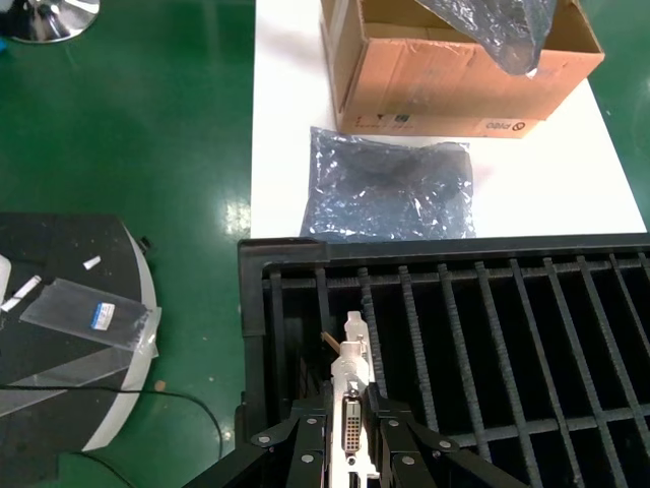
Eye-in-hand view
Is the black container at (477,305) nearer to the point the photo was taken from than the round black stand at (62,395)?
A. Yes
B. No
A

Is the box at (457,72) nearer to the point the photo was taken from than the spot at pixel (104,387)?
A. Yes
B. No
A

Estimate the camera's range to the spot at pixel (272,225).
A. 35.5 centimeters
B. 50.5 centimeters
B

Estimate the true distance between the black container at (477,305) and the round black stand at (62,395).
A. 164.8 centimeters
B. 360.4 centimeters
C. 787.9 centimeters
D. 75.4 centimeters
D

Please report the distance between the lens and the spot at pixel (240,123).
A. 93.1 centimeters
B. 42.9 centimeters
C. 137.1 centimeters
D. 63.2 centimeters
C

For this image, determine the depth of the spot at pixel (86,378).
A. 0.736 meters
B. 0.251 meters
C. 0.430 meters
A

